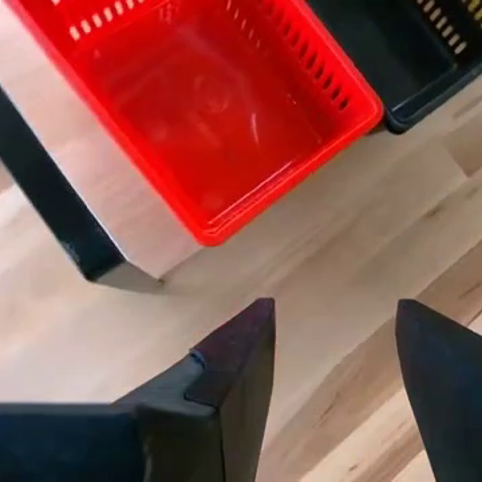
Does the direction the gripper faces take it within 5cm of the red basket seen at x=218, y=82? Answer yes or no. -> no
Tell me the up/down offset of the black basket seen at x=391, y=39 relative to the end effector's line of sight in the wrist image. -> up: 9.1cm
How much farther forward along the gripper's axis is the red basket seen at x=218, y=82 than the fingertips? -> approximately 19.7cm
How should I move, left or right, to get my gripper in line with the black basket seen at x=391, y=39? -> right
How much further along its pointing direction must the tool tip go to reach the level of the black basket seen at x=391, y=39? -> approximately 27.3cm
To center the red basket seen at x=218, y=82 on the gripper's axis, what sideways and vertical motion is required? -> left: 6.5cm, then up: 5.9cm
